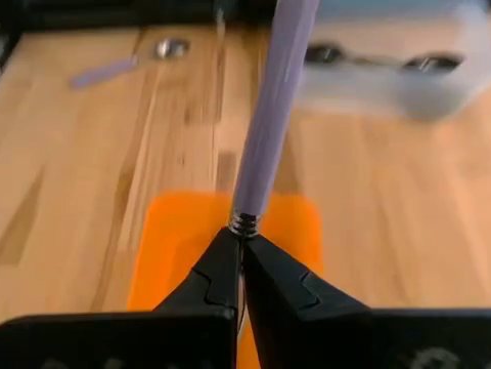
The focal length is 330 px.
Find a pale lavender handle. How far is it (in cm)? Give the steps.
Location: (102, 73)
Endpoints: (71, 83), (137, 62)
Span in pixels = sqrt((137 - 71)**2 + (83 - 62)**2) = 69 px
True span ~ 9.2 cm
Depth = focal length * true span / span in pixels = 330 * 9.2 / 69 = 44.0 cm
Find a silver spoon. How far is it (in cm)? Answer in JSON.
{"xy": [171, 47], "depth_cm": 44.9}
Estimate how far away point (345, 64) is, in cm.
38.6
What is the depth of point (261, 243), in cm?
9.1
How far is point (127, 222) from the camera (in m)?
0.322
